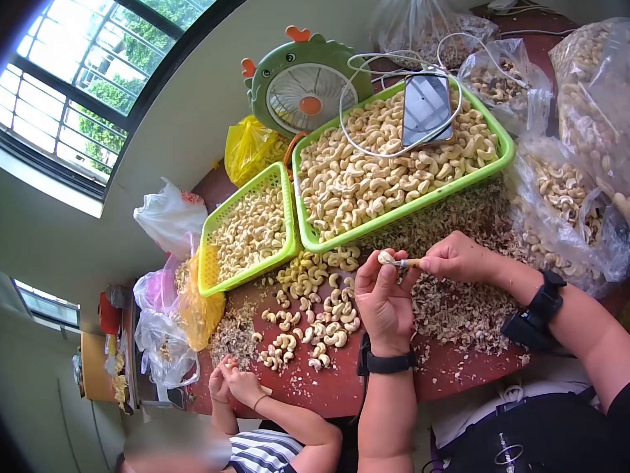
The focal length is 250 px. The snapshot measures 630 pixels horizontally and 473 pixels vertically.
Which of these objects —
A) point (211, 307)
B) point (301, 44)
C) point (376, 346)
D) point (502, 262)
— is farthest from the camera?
point (211, 307)

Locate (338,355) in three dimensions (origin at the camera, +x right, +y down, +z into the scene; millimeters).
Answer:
(36, 202, 396)

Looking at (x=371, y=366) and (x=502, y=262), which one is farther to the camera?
(x=371, y=366)

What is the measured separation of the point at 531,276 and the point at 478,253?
75mm

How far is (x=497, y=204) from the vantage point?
0.277 m

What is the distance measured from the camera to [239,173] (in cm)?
65.0

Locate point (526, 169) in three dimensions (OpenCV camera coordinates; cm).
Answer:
(28.2, -9.8, 24.5)

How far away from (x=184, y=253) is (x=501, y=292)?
0.888 meters

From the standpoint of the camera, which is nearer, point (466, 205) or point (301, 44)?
point (466, 205)

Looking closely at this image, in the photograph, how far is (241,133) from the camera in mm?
627

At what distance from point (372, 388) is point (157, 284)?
2.757 ft

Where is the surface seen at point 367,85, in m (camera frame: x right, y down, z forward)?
(0.090, -0.291, 0.415)

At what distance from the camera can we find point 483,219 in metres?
0.294

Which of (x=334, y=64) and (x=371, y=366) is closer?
(x=371, y=366)

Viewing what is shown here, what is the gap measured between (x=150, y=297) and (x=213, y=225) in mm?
482

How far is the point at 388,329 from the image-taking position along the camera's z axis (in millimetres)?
285

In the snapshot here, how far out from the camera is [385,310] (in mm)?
280

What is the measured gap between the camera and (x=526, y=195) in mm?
232

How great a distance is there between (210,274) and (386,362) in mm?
505

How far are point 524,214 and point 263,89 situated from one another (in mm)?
505

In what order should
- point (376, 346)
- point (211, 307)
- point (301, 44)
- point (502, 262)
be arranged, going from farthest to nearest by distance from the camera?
point (211, 307) → point (301, 44) → point (376, 346) → point (502, 262)

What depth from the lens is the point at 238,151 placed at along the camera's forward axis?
63.7cm

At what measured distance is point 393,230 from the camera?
0.402m
